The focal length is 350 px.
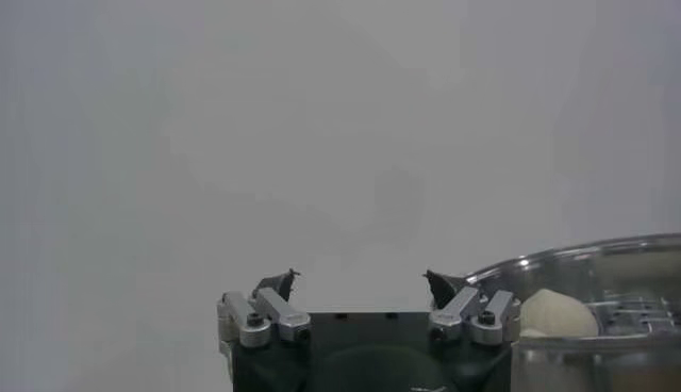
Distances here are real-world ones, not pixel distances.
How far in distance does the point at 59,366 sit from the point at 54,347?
0.108 ft

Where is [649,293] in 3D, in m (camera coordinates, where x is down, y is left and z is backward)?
(0.106, -0.341, -0.384)

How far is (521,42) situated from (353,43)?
12.35 inches

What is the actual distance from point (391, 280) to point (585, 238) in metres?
0.375

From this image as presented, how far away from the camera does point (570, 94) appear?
0.649 metres

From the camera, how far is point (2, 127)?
1.828ft

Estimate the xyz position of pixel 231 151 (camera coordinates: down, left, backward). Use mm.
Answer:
(-77, 188, -592)

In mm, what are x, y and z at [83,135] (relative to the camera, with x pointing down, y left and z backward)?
(-101, 426, -570)

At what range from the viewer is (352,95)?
608mm

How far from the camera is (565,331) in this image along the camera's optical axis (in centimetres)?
33.4

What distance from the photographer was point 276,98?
1.954ft

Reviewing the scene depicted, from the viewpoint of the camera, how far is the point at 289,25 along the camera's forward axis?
1.945ft

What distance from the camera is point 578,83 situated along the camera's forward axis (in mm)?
650

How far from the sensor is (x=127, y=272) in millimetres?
584

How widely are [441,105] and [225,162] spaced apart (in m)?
0.392

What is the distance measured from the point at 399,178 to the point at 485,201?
165 mm

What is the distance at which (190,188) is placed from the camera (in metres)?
0.589

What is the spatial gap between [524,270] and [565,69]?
43.6 cm
